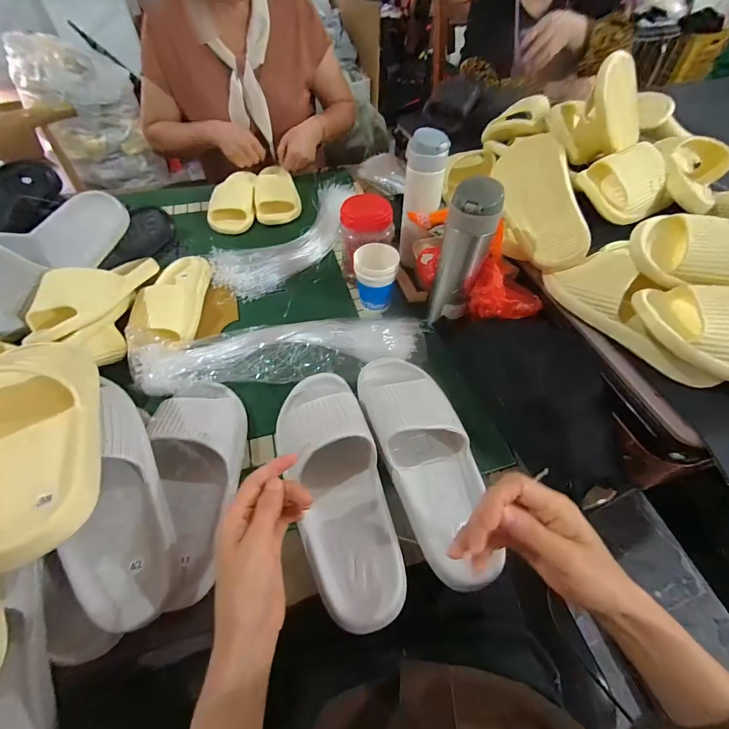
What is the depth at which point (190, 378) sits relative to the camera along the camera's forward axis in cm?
48.9

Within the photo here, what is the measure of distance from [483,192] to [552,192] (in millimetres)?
146

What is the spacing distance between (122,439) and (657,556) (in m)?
1.351

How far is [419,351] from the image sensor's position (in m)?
0.527

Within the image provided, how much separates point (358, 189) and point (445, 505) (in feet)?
2.575

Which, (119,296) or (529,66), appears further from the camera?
(529,66)

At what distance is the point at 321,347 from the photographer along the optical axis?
1.792 feet

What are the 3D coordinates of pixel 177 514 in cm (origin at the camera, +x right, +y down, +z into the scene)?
(-20.8, 16.7, 39.4)

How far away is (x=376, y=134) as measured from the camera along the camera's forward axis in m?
1.334

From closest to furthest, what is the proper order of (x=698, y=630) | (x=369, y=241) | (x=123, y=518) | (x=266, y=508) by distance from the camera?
(x=266, y=508) → (x=123, y=518) → (x=369, y=241) → (x=698, y=630)

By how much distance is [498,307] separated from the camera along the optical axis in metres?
0.500

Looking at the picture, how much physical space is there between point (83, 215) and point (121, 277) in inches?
6.22

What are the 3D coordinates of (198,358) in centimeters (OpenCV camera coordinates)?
(-23.7, -0.8, 50.4)

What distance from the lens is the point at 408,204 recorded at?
629 mm

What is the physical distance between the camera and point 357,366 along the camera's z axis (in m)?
0.536

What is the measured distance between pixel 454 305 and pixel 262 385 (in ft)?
1.042

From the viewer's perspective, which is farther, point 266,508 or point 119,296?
point 119,296

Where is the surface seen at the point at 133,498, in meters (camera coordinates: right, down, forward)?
(-0.233, 0.135, 0.356)

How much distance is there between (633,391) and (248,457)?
475 millimetres

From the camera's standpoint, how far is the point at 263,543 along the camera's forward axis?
27.6 cm

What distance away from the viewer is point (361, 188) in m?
0.915

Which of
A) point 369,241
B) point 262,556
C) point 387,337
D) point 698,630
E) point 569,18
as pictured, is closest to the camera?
point 262,556

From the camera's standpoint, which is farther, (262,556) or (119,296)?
(119,296)
